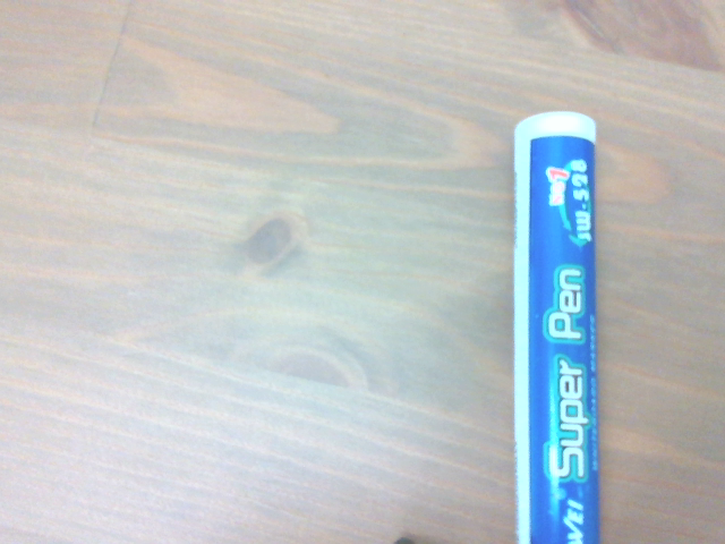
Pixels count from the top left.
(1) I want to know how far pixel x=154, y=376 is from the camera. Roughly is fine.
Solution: Roughly 16 centimetres from the viewpoint.
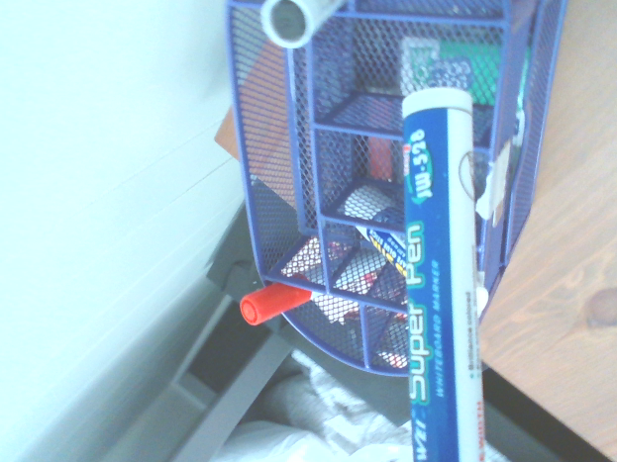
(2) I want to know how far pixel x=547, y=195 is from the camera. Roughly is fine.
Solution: Roughly 33 centimetres from the viewpoint.
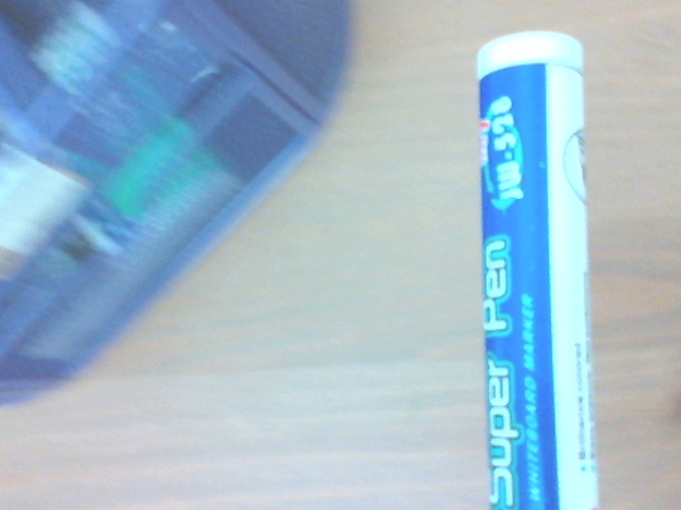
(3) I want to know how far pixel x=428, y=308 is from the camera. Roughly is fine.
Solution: Roughly 26 centimetres from the viewpoint.
